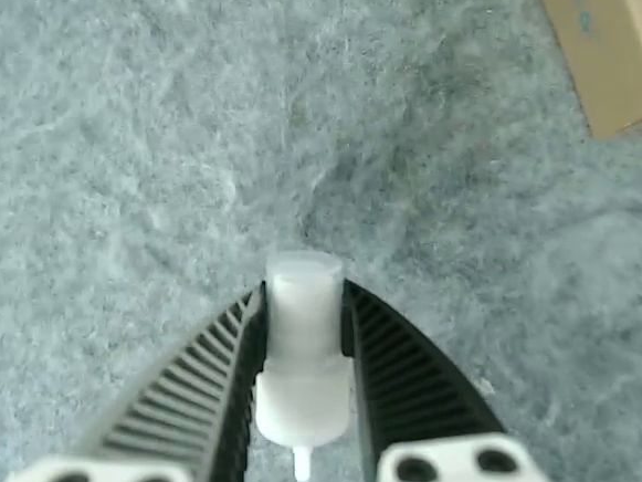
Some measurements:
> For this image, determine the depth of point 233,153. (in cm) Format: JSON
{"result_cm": 20.2}
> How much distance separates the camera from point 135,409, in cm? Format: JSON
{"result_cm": 8.9}
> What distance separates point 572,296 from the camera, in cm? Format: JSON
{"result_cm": 18.1}
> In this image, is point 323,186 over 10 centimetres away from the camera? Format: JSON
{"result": true}
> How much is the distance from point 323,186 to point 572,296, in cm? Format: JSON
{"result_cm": 10.2}
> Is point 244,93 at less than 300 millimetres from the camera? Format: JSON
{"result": true}
